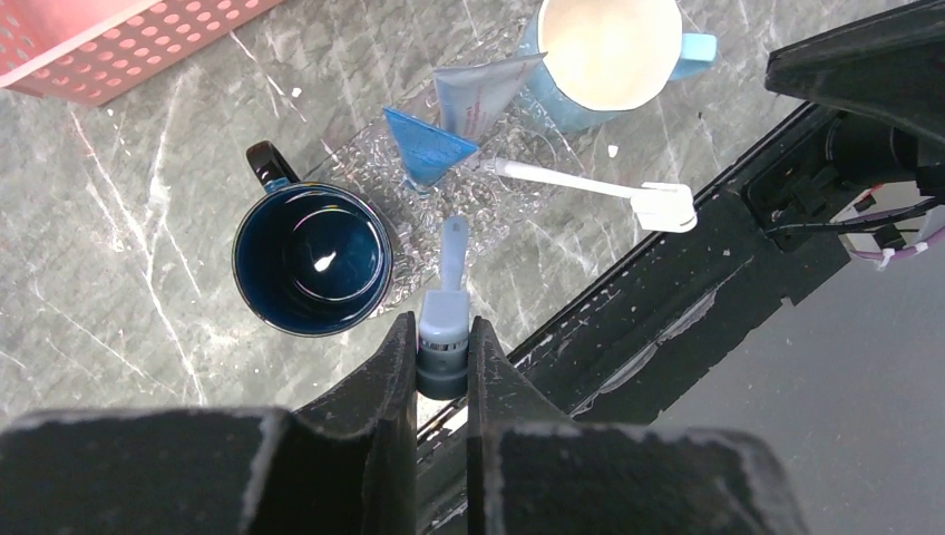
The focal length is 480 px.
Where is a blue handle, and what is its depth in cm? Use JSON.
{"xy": [700, 44], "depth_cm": 27.6}
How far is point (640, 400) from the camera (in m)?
0.398
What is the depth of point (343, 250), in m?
0.350
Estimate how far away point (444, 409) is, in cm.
7.9
